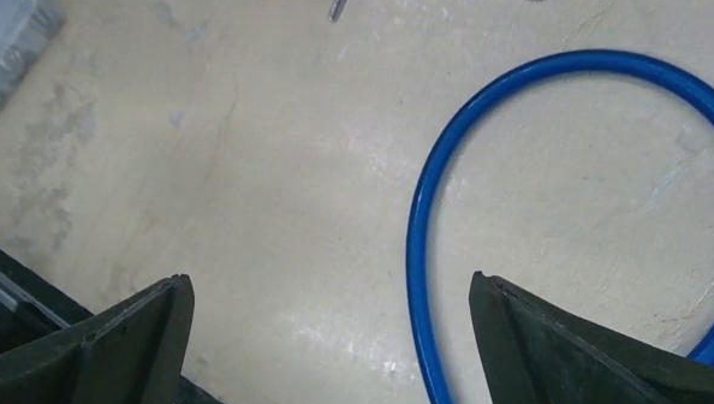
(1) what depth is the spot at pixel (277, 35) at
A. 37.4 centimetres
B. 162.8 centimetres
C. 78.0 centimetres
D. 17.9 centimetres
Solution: A. 37.4 centimetres
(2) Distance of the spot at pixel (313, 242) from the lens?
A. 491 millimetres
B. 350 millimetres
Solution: B. 350 millimetres
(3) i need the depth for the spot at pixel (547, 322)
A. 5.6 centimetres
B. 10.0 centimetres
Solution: B. 10.0 centimetres
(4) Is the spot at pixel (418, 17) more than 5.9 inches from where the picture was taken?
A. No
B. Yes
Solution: B. Yes
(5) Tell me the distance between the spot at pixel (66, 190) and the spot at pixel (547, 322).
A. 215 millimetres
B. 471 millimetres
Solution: B. 471 millimetres
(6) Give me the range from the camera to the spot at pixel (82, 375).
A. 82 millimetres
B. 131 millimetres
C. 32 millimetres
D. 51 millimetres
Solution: A. 82 millimetres
